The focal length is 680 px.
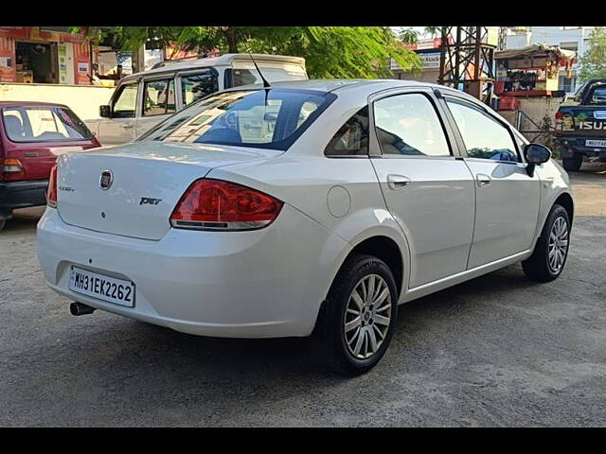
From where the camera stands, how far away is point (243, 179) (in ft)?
10.4

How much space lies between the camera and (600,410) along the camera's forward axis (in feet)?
11.0

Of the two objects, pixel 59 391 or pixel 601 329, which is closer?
pixel 59 391

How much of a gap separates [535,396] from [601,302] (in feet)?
6.89

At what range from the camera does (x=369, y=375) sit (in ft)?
12.3

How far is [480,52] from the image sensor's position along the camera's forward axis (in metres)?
21.9

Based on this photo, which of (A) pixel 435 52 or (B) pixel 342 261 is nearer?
(B) pixel 342 261

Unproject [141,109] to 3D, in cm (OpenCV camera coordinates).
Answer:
(-251, -183, 1054)

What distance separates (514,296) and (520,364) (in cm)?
151

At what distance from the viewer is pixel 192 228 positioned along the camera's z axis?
315cm

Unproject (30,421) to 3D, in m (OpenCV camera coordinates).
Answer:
(-1.29, 0.92, 3.21)

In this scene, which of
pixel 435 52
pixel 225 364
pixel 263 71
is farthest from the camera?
pixel 435 52

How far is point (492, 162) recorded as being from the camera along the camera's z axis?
4.91 metres

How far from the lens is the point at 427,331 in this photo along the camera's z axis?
4.52 metres

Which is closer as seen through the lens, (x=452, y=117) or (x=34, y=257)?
(x=452, y=117)

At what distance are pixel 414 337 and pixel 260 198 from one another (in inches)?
68.8

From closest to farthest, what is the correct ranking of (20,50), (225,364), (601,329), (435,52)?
(225,364) < (601,329) < (20,50) < (435,52)

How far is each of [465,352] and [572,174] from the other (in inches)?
456

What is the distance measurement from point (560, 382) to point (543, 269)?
211 cm

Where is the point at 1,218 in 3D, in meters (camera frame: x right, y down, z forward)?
(-3.51, -0.10, 7.89)

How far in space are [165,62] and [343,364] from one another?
8.70m

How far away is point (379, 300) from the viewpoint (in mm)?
3826

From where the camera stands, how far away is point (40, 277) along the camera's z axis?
594cm
